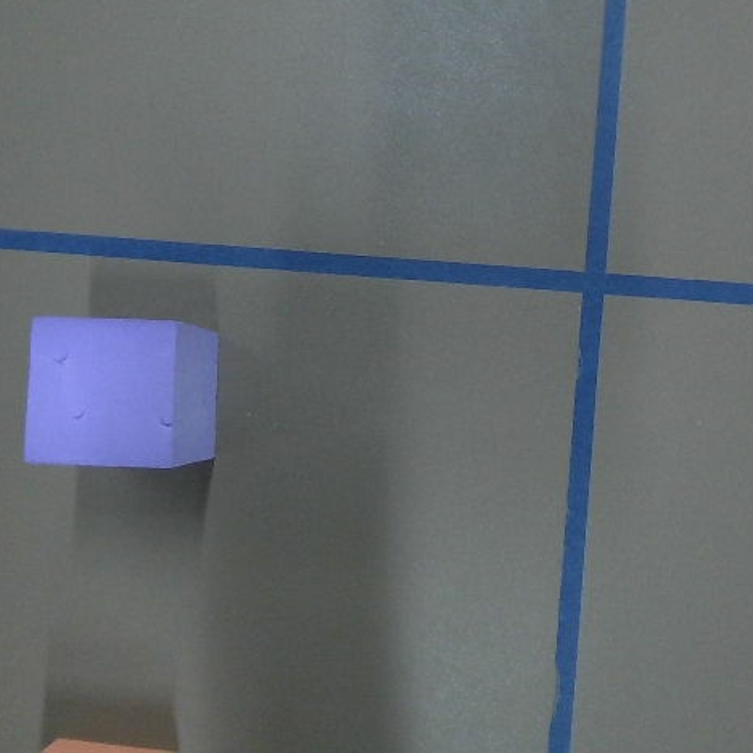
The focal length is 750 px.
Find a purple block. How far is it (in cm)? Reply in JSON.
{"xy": [123, 390], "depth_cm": 30.2}
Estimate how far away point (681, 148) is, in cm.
35.6
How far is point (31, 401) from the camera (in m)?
0.30
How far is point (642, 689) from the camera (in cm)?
34.7
